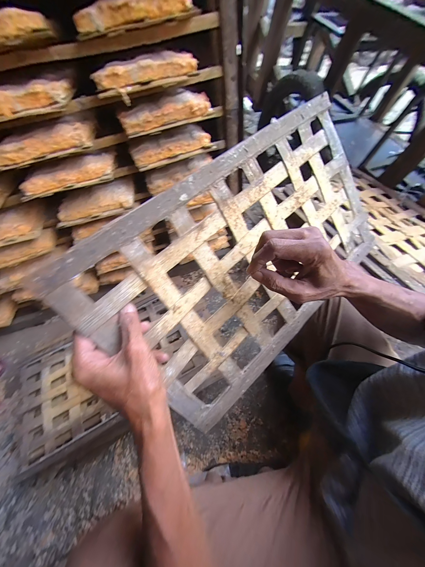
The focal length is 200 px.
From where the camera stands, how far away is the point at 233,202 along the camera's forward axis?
0.30 meters

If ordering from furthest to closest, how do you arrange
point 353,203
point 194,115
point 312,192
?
point 194,115 → point 353,203 → point 312,192

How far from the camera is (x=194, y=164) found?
2.093ft

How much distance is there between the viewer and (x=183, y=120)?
0.50 metres

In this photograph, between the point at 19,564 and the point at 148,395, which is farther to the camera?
the point at 19,564

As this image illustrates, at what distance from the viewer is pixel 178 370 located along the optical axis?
0.29m

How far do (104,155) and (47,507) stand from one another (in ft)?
3.34

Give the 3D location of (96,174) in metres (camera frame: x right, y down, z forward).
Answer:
(-0.295, -0.278, 0.516)

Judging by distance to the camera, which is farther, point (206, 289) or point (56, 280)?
point (206, 289)

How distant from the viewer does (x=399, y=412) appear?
295 millimetres

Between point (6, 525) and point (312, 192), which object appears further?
point (6, 525)

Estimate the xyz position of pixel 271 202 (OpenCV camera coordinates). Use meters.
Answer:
(0.099, -0.136, 0.339)

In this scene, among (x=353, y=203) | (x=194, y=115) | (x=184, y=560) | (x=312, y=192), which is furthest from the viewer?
(x=194, y=115)

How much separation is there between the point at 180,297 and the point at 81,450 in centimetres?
62.3

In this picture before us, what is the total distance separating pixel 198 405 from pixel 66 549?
64.7cm

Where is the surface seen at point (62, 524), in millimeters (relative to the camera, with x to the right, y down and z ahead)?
(-412, 662, 557)

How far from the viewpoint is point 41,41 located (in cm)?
36.5

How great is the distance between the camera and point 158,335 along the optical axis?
276 mm

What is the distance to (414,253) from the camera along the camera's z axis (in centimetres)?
57.3

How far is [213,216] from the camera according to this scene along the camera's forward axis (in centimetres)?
29.4

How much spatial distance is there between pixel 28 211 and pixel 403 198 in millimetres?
1250

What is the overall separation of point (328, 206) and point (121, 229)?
0.38 meters

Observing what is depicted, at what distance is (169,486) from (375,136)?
5.790 feet
